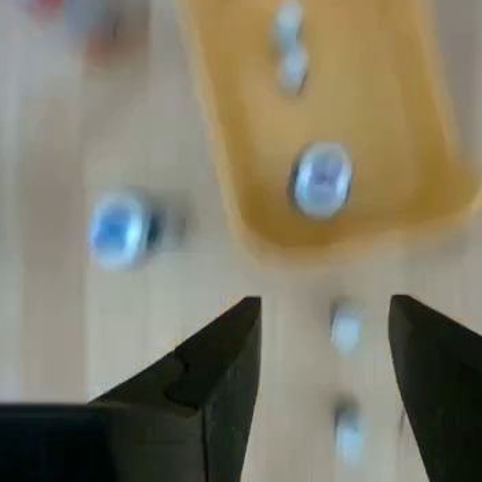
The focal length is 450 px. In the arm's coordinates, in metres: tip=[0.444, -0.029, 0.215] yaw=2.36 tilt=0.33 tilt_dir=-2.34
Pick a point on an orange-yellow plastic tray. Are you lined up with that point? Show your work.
Orange-yellow plastic tray: pixel (372, 103)
Spot straight below the gripper: (306, 259)
Error right in the image ≈ 0.047 m
Error up in the image ≈ 0.110 m
Image right, in the arm's axes = (cos(yaw), sin(yaw)) = (cos(2.36), sin(2.36)) = (-0.710, 0.704)
Image up, in the arm's axes = (-sin(yaw), cos(yaw)) = (-0.704, -0.710)
Move = error right · image right + error up · image up = 0.047 · (-0.710, 0.704) + 0.110 · (-0.704, -0.710) = (-0.111, -0.045) m
Target = tip + move = (0.444, -0.029) + (-0.111, -0.045) = (0.333, -0.074) m
Length of the move = √((-0.111)² + (-0.045)²) = 0.120 m
Lined up (within 0.02 m)? 0.120 ≥ 0.02, so no
